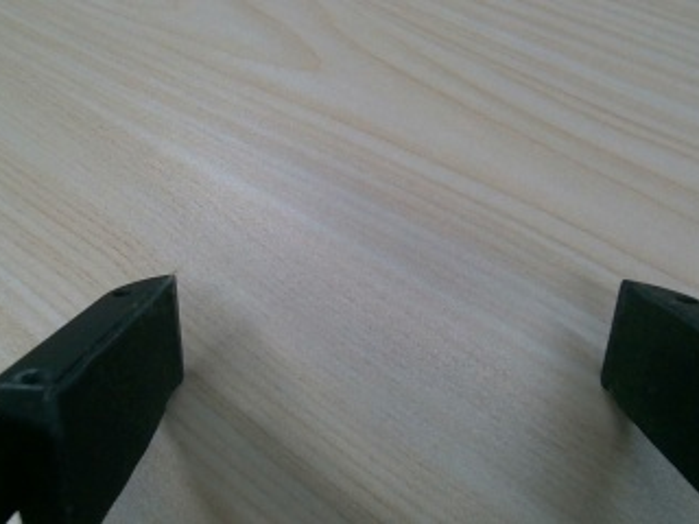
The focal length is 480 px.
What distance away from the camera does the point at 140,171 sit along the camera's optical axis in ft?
0.407

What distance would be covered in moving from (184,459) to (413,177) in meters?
0.084

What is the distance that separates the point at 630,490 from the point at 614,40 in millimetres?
132

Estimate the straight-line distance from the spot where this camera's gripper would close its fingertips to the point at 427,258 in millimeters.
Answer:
13

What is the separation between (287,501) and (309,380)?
0.023 meters

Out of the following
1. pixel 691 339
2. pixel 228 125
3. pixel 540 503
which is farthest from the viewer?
pixel 228 125

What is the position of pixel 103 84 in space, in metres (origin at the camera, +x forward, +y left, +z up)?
(0.139, 0.073, 0.053)

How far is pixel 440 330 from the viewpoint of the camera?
105 millimetres

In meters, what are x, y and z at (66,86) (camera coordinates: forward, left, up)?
(0.138, 0.083, 0.052)

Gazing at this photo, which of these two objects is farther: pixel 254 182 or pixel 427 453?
pixel 254 182

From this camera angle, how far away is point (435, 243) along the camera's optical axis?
0.115 m

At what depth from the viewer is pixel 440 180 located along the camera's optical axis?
0.408 feet

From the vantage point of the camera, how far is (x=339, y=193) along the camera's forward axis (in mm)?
122

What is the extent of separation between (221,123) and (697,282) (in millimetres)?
127

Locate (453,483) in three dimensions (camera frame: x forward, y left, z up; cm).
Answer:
(9.1, -2.0, -4.2)

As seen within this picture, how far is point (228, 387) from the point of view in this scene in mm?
99

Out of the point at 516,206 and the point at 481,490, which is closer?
the point at 481,490

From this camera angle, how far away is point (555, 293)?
11.0 cm

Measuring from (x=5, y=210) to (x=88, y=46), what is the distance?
62 millimetres

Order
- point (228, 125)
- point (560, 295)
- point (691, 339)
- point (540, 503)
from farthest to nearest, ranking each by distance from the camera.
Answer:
point (228, 125) > point (560, 295) > point (540, 503) > point (691, 339)

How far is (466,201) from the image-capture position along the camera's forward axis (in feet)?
0.397

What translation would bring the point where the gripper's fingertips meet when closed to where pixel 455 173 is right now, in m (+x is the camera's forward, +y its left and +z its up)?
(0.013, -0.020, 0.030)

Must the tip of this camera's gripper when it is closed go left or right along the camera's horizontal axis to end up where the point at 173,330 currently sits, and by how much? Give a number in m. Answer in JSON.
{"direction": "left", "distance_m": 0.038}

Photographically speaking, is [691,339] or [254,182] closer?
[691,339]

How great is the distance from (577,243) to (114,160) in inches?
4.76

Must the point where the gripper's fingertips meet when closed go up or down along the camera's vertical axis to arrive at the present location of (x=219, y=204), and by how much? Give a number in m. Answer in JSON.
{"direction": "up", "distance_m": 0.021}

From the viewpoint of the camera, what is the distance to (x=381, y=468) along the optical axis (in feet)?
0.302
